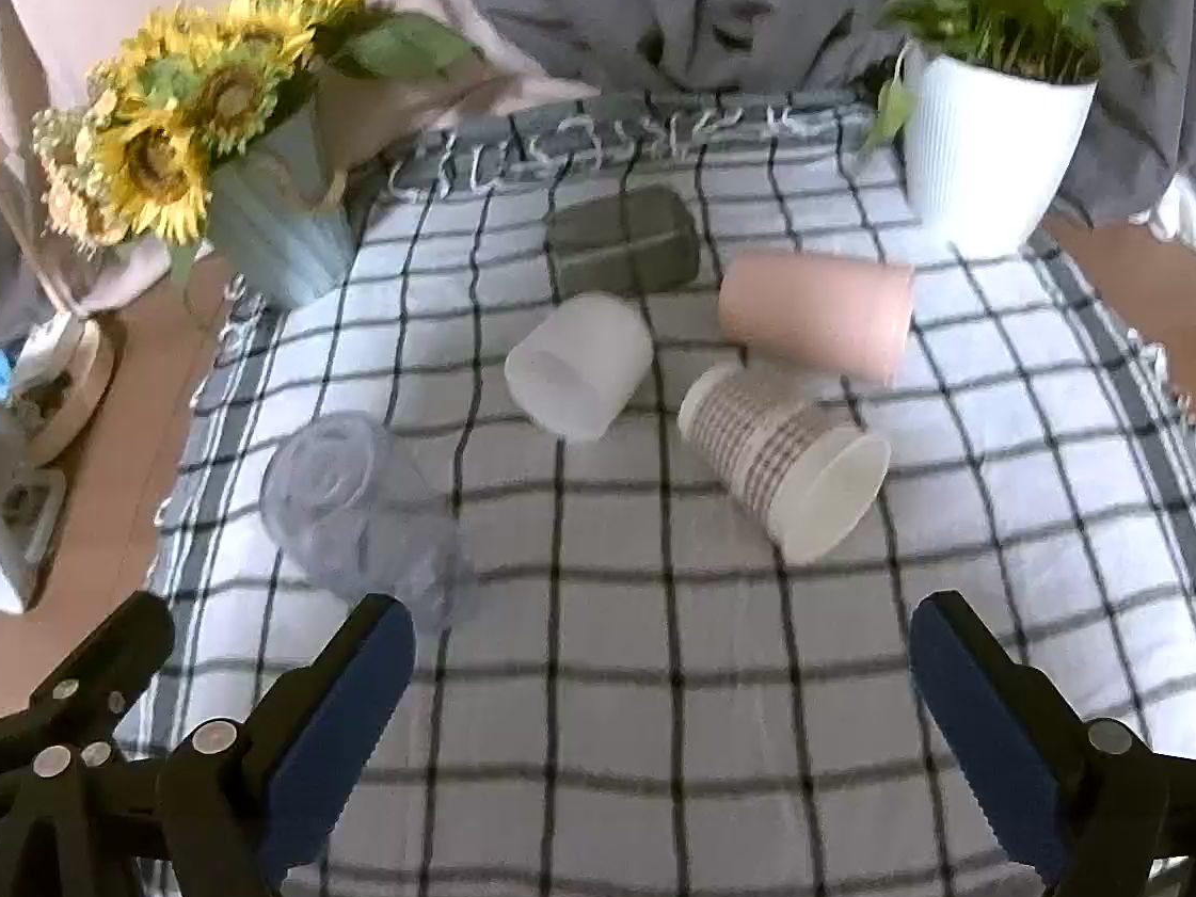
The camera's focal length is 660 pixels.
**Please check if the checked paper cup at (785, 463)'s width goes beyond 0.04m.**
Yes

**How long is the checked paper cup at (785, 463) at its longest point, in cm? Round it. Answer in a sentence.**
In real life, the checked paper cup at (785, 463) is about 11cm long.

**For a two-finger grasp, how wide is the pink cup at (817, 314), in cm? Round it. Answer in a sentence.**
The estimated width of the pink cup at (817, 314) is 6cm.

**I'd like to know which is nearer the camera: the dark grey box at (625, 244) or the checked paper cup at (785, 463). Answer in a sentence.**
Measured from the camera, the closer of the dark grey box at (625, 244) and the checked paper cup at (785, 463) is the checked paper cup.

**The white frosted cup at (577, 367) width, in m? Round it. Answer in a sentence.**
To fit around the white frosted cup at (577, 367), the fingers should spread 0.06m.

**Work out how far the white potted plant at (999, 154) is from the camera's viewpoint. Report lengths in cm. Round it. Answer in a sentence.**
The range from the camera to the white potted plant at (999, 154) is 36cm.

